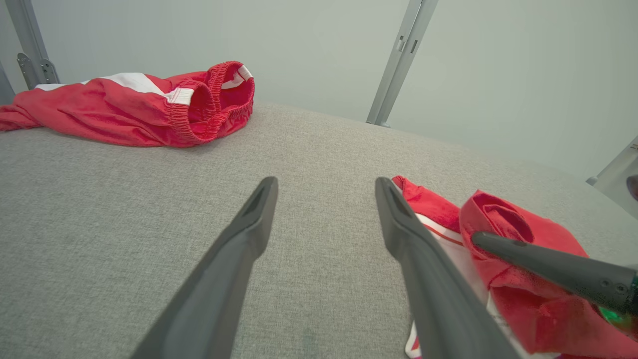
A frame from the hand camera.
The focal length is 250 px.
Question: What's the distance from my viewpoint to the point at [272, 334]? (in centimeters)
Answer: 16.0 centimeters

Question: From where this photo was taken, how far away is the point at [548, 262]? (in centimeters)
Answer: 14.4 centimeters

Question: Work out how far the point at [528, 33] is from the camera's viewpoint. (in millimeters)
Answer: 654 millimeters

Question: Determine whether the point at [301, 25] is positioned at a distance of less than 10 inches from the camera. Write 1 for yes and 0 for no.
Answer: 0

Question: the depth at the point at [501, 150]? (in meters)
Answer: 0.876 meters

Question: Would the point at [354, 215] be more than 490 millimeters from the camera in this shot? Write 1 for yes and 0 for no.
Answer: 0

